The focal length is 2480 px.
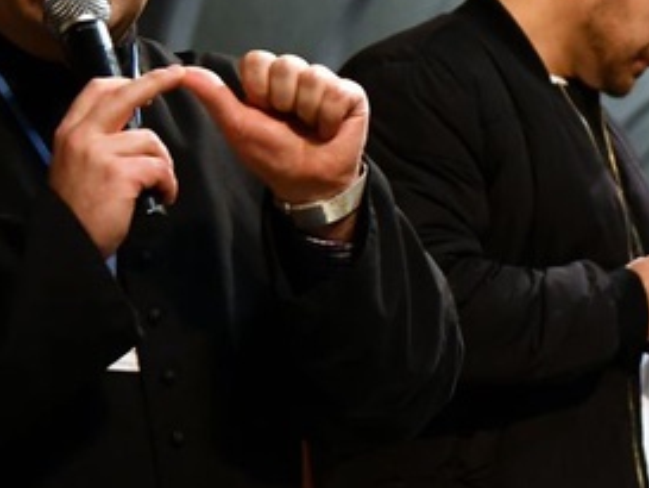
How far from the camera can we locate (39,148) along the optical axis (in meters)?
1.84

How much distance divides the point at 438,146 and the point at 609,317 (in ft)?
0.97

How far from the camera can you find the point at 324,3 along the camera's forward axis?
10.4m

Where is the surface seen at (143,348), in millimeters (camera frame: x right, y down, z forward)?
(-129, 75, 1794)

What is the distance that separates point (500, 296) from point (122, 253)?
40.7 inches

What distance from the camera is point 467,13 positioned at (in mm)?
3165

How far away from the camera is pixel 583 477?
9.47 feet

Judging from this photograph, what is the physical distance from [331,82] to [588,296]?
3.94ft

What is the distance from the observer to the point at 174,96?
195 cm

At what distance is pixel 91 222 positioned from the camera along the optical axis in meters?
1.63

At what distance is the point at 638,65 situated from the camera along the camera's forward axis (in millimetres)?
3170

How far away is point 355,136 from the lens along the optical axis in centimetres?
172

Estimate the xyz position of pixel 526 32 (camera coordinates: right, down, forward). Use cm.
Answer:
(26, -27, 315)

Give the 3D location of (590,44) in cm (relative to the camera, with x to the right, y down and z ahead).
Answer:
(34, -25, 314)

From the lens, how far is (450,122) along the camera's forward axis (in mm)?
2969
